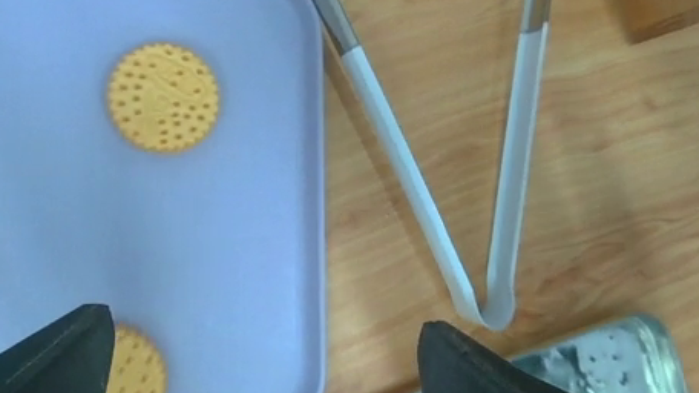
Turning the image 90 degrees counterclockwise, in which half would the cookie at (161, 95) land, top or bottom?

bottom

Relative to the cookie, is steering to the left a move toward or away from it?

toward

